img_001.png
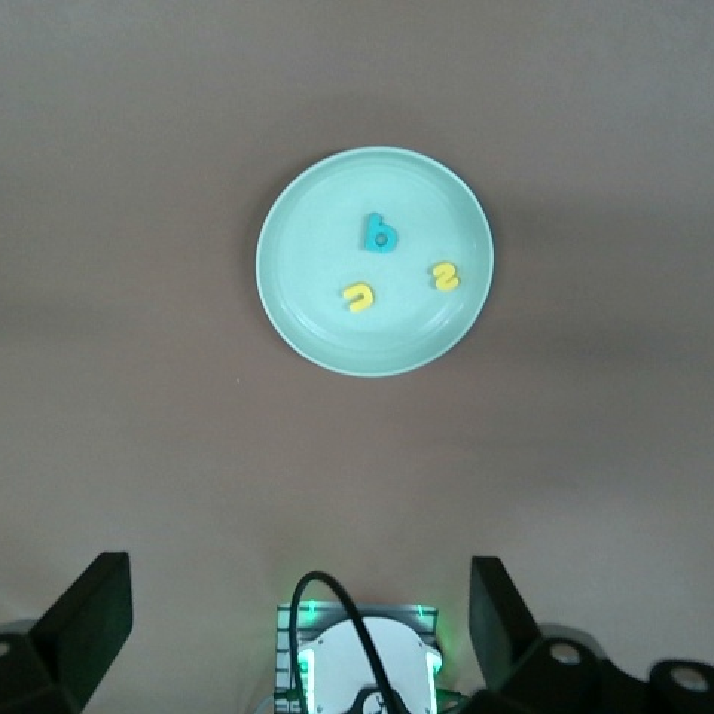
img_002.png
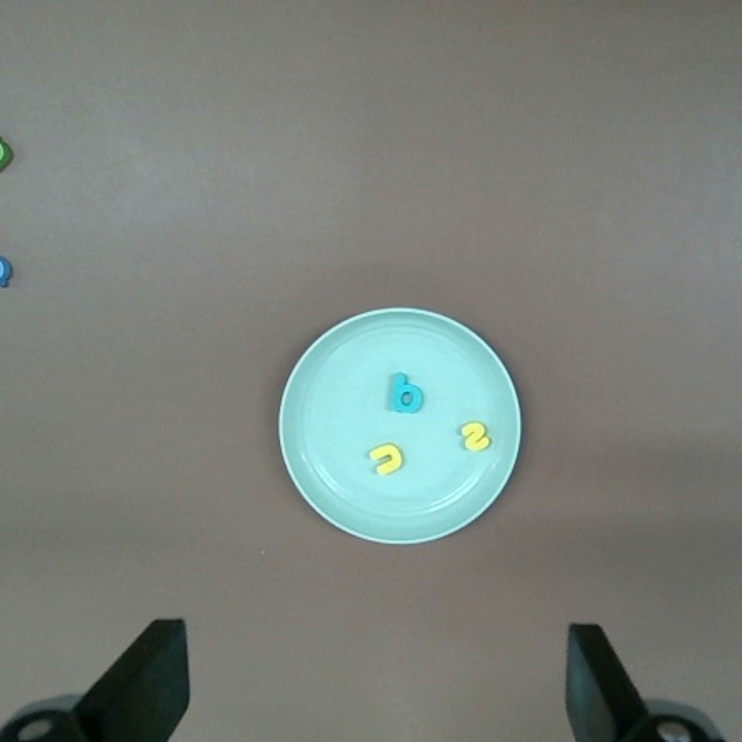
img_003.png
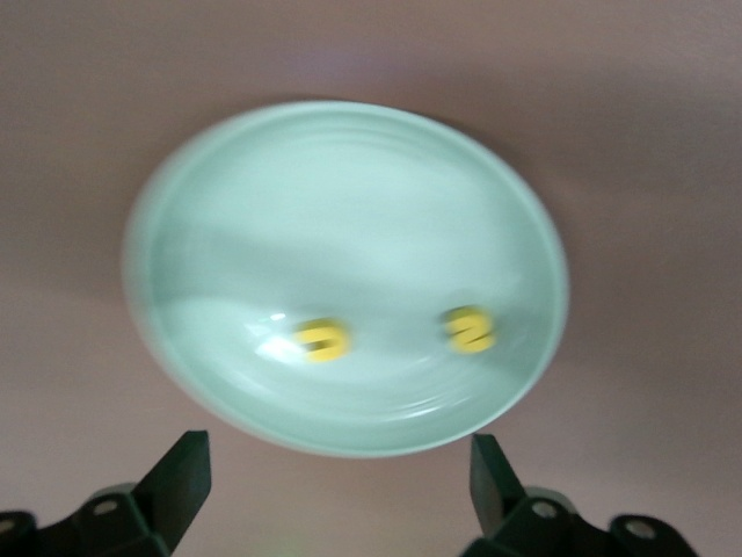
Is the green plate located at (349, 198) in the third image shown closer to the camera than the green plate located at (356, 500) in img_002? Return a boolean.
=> True
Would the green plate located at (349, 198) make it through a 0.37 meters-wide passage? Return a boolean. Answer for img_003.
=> True
